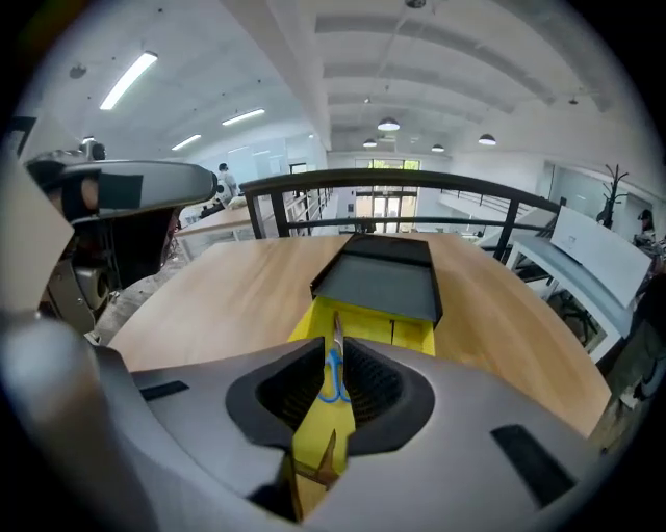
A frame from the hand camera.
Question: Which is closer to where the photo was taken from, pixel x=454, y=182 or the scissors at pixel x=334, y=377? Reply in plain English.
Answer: The scissors at pixel x=334, y=377, I think.

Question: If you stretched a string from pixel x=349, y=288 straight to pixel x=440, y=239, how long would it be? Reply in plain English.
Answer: Best guess: 52.5 cm.

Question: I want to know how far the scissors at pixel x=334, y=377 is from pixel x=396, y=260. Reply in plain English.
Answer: About 25.0 cm apart.

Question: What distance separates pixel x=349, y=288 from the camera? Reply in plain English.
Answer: I'd say 26.4 cm.

